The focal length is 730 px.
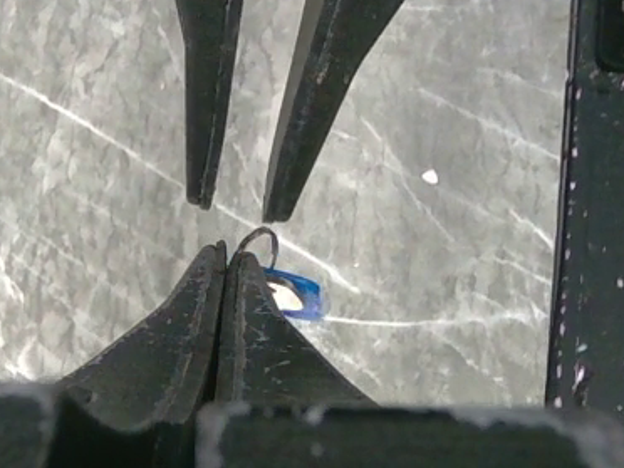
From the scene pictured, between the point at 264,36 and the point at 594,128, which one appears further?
the point at 264,36

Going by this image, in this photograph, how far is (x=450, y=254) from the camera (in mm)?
419

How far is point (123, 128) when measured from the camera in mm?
459

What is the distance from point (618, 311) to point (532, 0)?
201mm

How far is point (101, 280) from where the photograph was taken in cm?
43.0

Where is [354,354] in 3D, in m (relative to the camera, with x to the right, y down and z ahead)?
(0.023, 0.066, 0.406)

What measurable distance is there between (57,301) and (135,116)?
12.7cm

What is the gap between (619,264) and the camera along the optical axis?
1.340ft

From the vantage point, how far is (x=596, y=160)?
0.427 m

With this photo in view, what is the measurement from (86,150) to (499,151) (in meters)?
0.257

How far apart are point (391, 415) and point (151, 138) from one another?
44.0 cm

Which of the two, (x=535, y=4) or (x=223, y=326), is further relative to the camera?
(x=535, y=4)

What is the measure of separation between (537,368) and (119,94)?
303 mm

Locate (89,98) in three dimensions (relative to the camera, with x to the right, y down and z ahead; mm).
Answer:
(-148, -91, 468)

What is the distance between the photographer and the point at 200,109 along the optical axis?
5.01 inches

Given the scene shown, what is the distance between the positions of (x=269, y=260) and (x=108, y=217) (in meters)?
0.105

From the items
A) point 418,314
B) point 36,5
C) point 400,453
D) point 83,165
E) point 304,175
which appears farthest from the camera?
point 36,5

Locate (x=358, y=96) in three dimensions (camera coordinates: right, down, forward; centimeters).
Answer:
(2.8, -8.7, 45.3)

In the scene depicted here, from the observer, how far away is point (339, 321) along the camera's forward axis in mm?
412

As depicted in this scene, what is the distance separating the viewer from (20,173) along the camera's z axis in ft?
1.494

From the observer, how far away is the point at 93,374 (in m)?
0.085

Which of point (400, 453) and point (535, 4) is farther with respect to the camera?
point (535, 4)

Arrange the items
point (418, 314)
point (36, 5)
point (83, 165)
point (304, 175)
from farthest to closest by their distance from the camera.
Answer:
point (36, 5) → point (83, 165) → point (418, 314) → point (304, 175)
